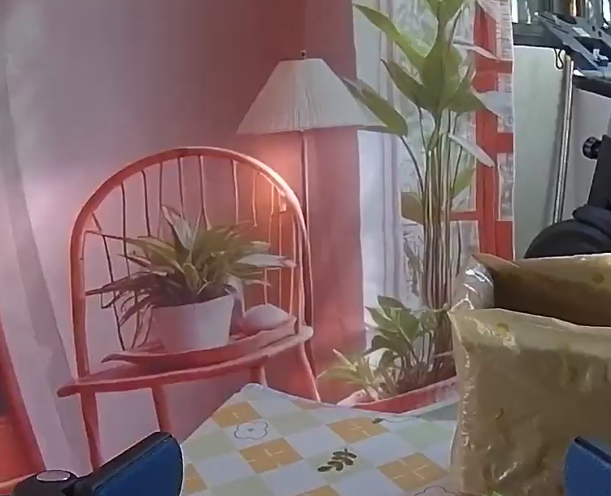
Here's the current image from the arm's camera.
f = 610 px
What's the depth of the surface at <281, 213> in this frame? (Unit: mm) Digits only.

1027

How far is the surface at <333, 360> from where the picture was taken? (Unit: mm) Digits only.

1134

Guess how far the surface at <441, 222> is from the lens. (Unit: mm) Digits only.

1187

